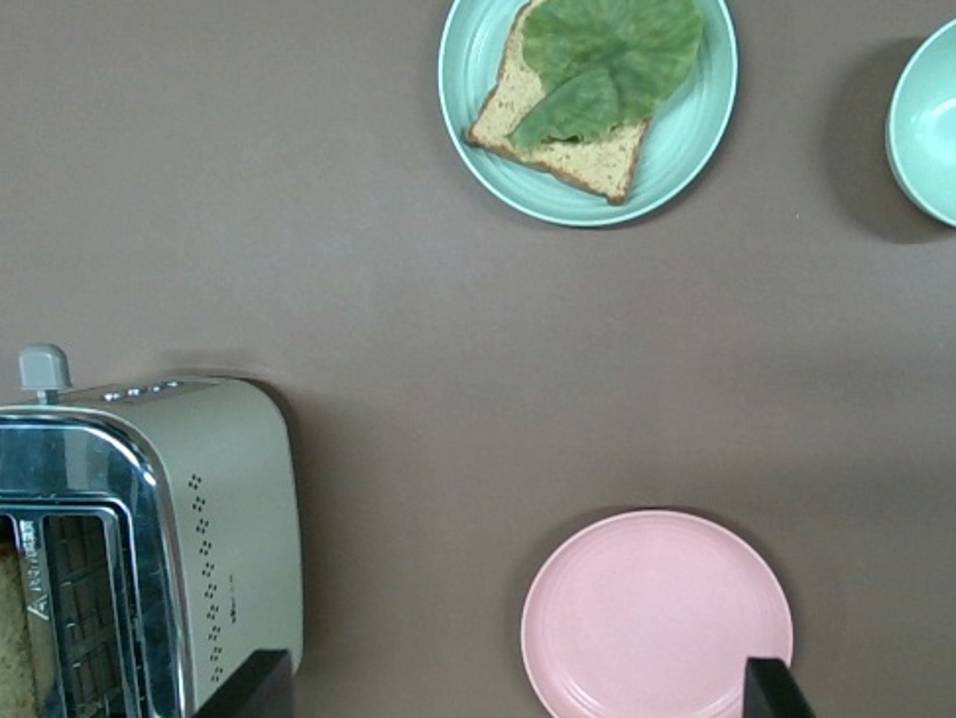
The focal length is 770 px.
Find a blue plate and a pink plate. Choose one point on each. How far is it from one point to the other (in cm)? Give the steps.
Blue plate: pixel (687, 130), depth ≈ 51.5 cm
Pink plate: pixel (648, 612), depth ≈ 57.6 cm
Gap in the image plane ≈ 34.3 cm
Depth gap = 57.6 − 51.5 = 6.1 cm
Distance = √(gap in the image plane² + depth gap²) = √(34.3² + 6.1²) = 34.8 cm
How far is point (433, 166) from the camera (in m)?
0.540
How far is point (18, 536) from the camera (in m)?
0.412
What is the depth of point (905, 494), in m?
0.552
